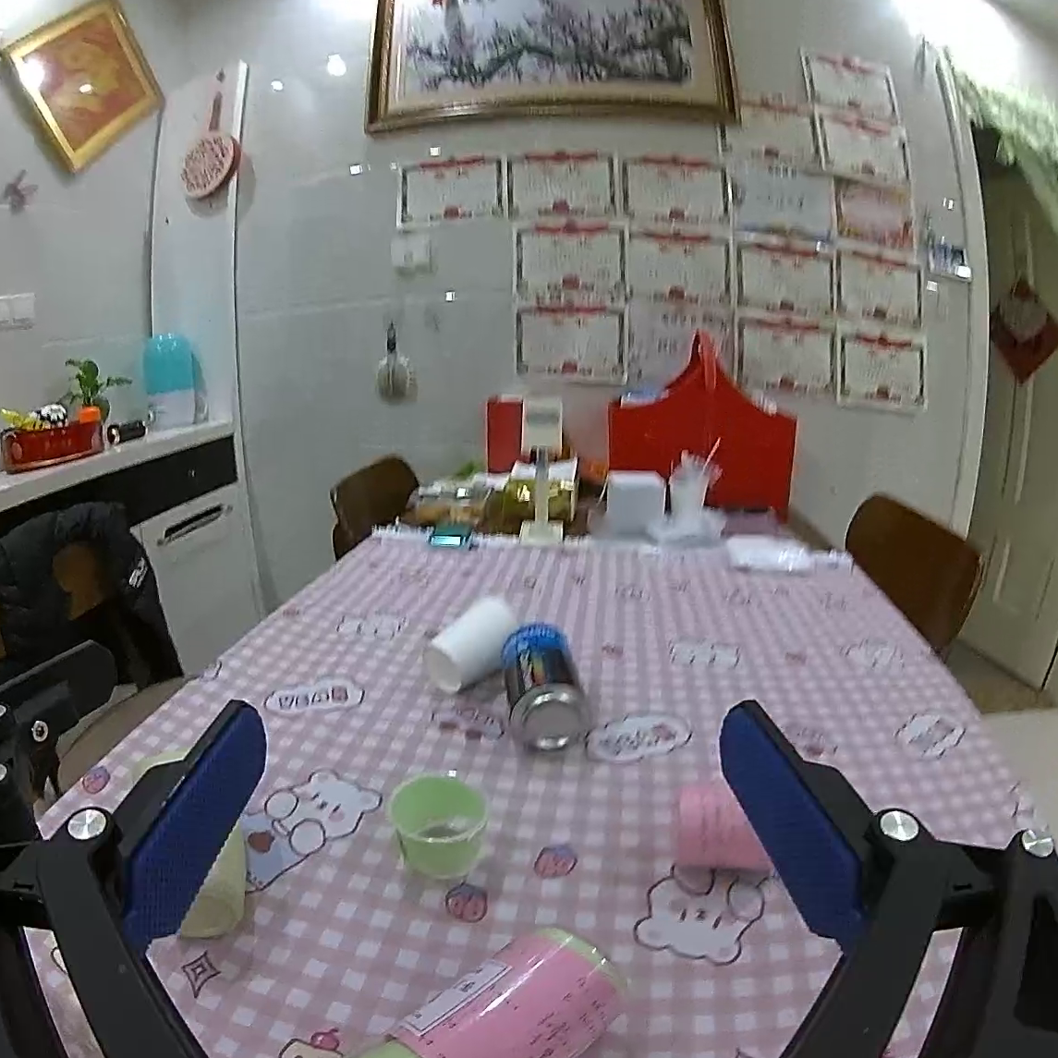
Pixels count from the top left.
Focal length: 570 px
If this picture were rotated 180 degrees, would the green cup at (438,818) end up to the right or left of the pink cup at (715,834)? right
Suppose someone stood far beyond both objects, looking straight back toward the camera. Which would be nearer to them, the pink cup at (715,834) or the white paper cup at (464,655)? the white paper cup
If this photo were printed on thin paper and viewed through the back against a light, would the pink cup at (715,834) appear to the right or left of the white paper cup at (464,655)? left
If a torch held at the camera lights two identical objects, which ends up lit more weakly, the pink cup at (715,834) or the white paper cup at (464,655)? the white paper cup
